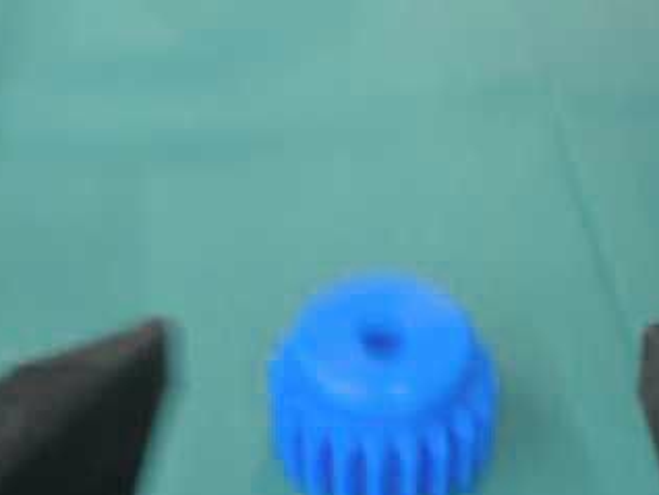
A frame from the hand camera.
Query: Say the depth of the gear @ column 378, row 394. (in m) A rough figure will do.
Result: Approx. 0.35 m.
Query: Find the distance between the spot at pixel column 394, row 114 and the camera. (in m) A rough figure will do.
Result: Approx. 0.52 m.
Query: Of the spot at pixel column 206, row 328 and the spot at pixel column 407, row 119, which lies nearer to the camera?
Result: The spot at pixel column 206, row 328.
